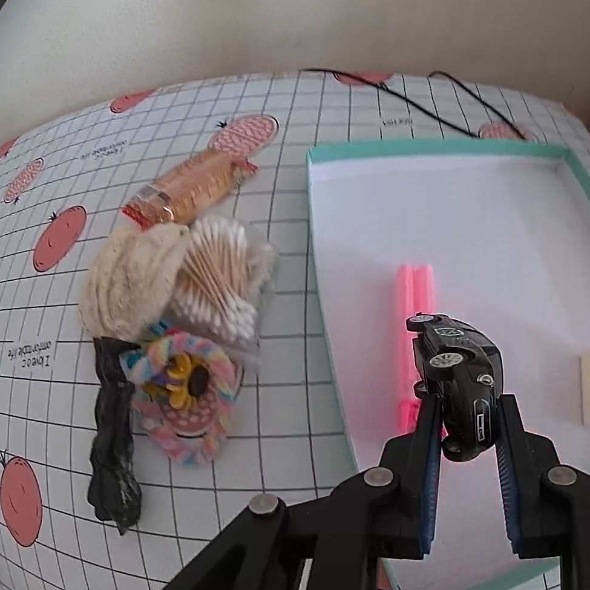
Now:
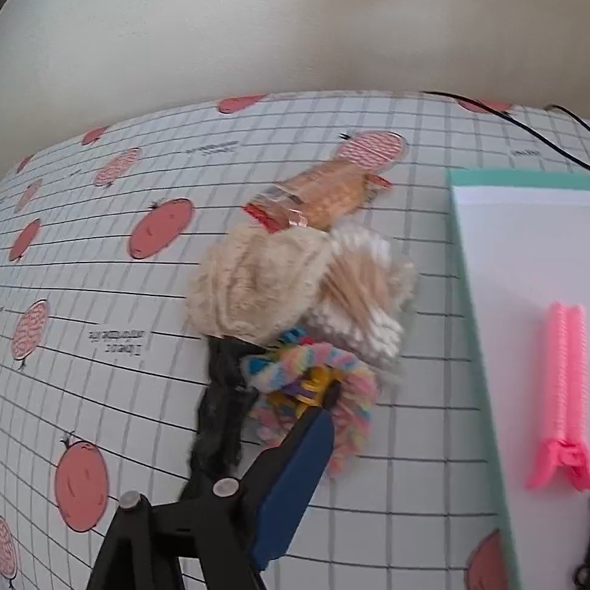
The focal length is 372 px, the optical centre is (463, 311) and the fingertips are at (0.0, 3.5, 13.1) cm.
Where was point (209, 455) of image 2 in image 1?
[105, 450]
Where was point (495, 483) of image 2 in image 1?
[350, 454]
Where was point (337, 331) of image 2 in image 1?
[201, 320]
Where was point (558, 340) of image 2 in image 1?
[405, 303]
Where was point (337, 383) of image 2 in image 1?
[202, 369]
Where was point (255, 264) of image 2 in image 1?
[126, 265]
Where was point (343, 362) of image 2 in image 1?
[200, 349]
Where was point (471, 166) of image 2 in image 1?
[337, 141]
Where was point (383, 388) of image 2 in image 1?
[244, 370]
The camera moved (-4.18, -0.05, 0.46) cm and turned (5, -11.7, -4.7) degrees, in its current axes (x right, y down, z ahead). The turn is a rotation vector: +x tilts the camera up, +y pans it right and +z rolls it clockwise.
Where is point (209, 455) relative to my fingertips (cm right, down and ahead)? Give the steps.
Same point in image 1: (105, 450)
Lens distortion: too large to triangulate
Depth by eye ≈ 13.0 cm
Right of the camera ≈ -11.4 cm
Down from the camera ≈ 6.5 cm
From the fingertips = (right, down, depth) − fingertips = (-11.4, 6.5, 13.0) − (0.0, 3.5, 13.1) = (-11.4, 3.0, -0.1) cm
If I closed now, would that point be between the fingertips? no
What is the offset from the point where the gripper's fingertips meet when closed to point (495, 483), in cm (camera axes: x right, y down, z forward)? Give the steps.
Same point in image 1: (350, 454)
Lens distortion: too large to triangulate
Depth by eye ≈ 16.5 cm
Right of the camera ≈ 1.6 cm
Down from the camera ≈ 8.3 cm
From the fingertips = (right, down, depth) − fingertips = (1.6, 8.3, 16.5) − (0.0, 3.5, 13.1) = (1.6, 4.8, 3.4) cm
If I closed now, would that point be between the fingertips? no
